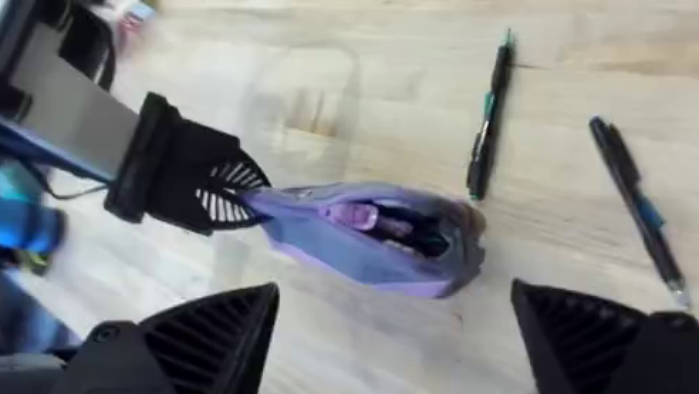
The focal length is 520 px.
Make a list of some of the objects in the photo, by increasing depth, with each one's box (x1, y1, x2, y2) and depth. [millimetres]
- black pen: [590, 117, 690, 309]; 364 mm
- black pen: [466, 30, 514, 201]; 419 mm

